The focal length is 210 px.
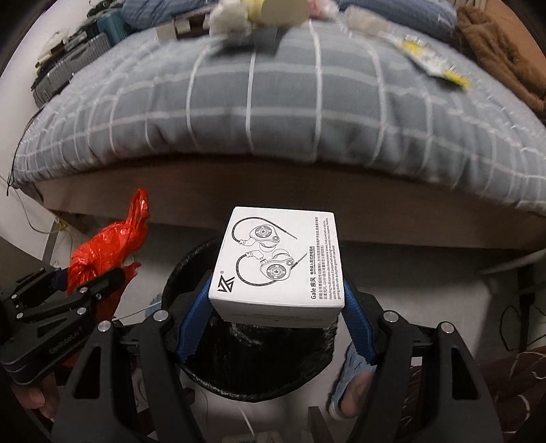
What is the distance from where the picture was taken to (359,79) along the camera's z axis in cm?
11.9

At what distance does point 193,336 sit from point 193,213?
0.263 metres

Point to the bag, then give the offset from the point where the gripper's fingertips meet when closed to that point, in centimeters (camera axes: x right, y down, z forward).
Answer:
(102, 249), offset (-14.6, -1.4, 0.0)

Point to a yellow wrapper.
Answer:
(433, 60)

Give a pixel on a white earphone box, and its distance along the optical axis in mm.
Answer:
(277, 263), 111 mm

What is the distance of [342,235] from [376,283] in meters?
0.315

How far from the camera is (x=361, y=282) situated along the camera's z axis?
0.535 metres

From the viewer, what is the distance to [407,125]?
0.125 m

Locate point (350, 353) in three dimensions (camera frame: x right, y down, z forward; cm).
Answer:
(18.4, 33.2, 43.5)

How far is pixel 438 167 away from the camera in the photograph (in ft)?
0.447

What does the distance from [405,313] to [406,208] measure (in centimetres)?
43.3

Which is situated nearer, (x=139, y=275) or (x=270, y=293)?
(x=270, y=293)

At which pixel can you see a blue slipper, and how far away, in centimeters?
[348, 377], 38.7 centimeters

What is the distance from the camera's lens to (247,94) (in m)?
0.128

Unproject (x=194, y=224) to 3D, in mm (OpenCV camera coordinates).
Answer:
(-145, 3, 347)

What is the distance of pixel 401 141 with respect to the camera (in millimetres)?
132

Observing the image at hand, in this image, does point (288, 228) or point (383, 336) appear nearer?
point (383, 336)

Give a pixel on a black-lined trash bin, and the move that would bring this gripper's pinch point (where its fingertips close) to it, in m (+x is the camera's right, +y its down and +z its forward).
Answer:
(253, 354), offset (-0.055, 0.250, 0.261)

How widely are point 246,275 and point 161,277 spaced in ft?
1.948

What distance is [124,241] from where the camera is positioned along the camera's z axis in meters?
0.148

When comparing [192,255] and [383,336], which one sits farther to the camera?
[192,255]

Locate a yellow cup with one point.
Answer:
[273, 8]

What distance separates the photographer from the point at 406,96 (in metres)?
0.119
